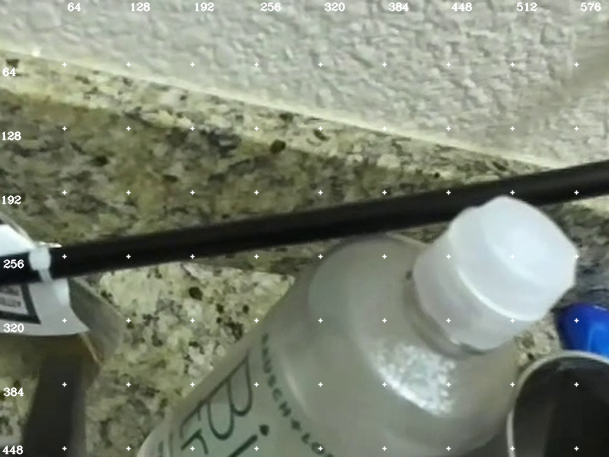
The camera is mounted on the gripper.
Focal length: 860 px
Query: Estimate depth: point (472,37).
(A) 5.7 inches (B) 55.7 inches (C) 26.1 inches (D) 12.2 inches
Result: (D)
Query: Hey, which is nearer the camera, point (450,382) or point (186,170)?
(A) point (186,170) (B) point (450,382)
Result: (B)
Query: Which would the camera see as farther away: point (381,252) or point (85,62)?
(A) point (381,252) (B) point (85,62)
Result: (B)
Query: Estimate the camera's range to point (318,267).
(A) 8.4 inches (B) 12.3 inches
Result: (A)
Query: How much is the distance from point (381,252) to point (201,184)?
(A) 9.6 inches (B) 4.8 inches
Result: (B)
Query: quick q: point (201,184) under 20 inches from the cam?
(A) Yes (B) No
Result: (A)
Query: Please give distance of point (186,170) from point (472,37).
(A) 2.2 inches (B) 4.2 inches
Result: (B)
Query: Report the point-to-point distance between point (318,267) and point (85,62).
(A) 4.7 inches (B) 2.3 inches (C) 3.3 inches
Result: (A)
